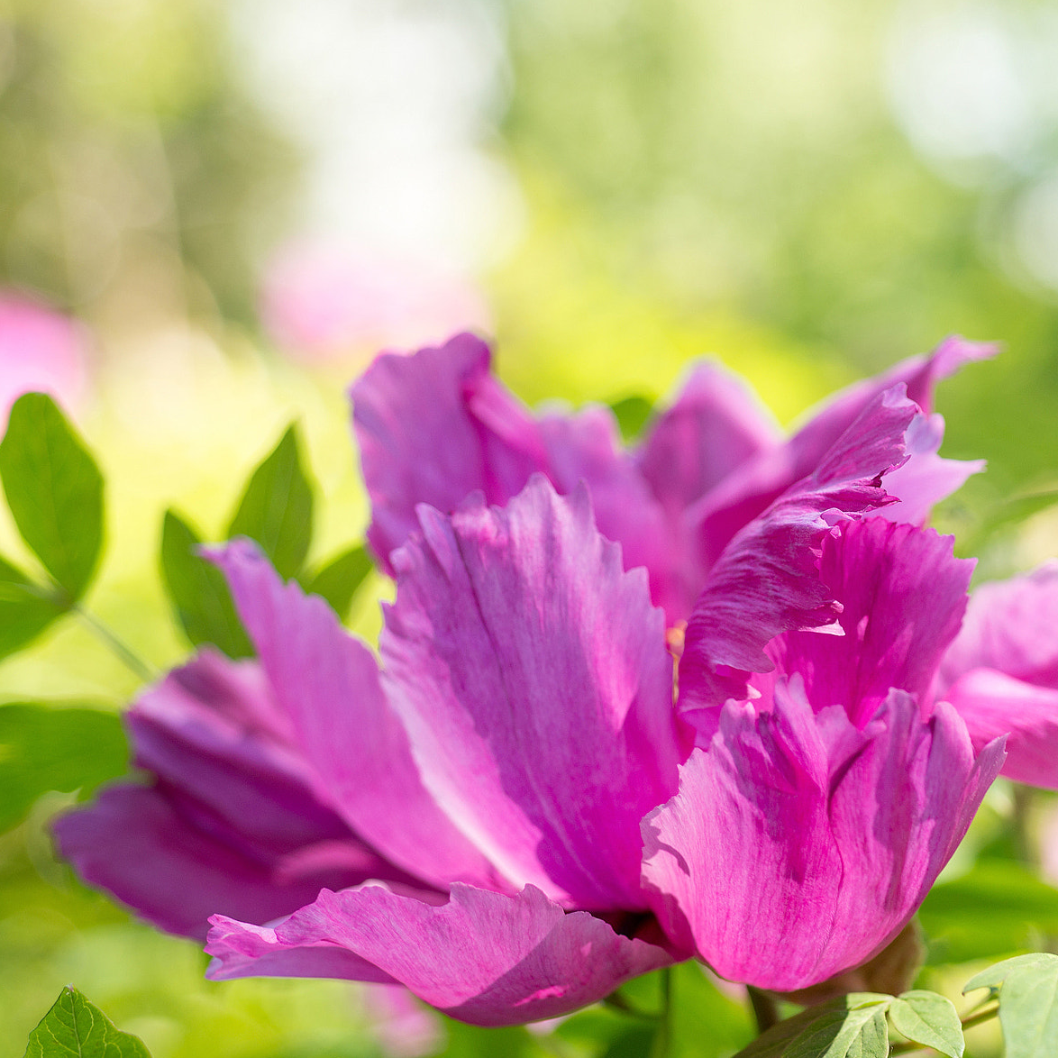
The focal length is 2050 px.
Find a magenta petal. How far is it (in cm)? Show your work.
Location: (446, 951)
Opposite edges: (213, 937), (667, 963)
Size in the image = sqrt((667 - 213)^2 + (963 - 937)^2) = 455 px
Real size: about 5.9 cm
Depth = focal length * real size / size in the image = 2050 * 5.9 / 455 = 26.6 cm
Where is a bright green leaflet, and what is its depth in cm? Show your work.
Location: (52, 492)
Opposite edges: (25, 394), (81, 596)
Size in the image = sqrt((81 - 25)^2 + (596 - 394)^2) = 210 px
Real size: about 3.9 cm
Depth = focal length * real size / size in the image = 2050 * 3.9 / 210 = 38.1 cm
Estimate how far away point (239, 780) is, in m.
0.330
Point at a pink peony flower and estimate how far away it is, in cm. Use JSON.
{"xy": [646, 699], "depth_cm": 28.8}
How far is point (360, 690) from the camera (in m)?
0.305
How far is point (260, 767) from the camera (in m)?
0.329
